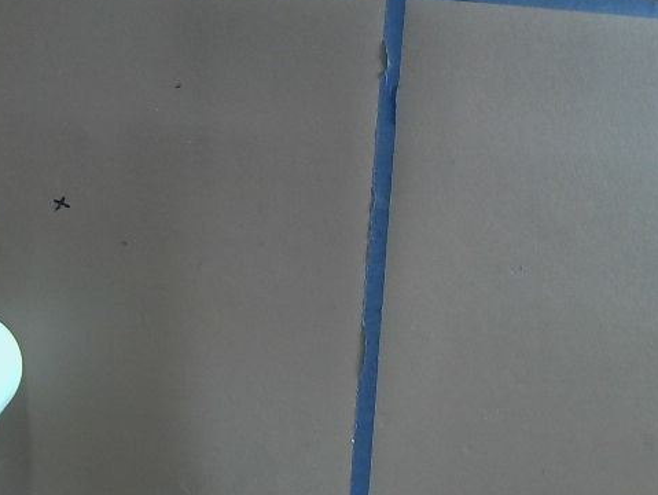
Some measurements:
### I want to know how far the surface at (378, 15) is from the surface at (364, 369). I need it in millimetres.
186

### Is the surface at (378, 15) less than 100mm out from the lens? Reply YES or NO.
NO.

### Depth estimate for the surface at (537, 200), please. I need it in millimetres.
349

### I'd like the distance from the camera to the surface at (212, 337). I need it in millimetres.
330

